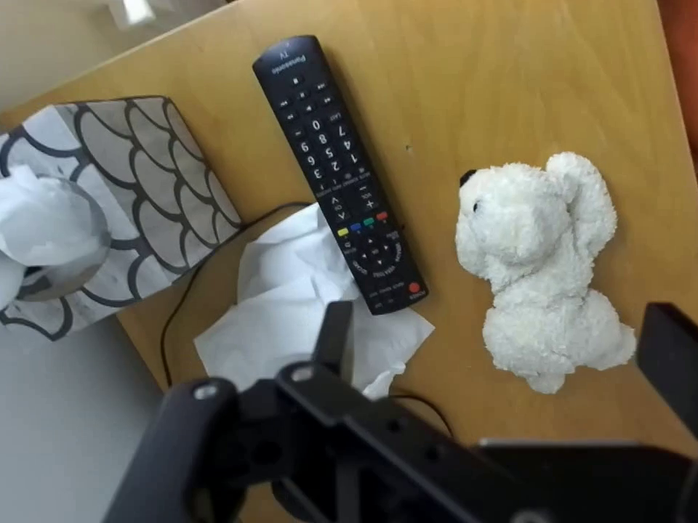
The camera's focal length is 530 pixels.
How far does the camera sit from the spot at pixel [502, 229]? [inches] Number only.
13.5
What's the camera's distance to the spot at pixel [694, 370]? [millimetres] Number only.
124
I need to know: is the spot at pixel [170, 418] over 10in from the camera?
No
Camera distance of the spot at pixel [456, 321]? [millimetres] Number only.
444
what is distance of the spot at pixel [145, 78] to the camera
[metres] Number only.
0.410
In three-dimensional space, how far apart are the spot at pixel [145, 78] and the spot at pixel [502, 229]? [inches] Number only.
11.2
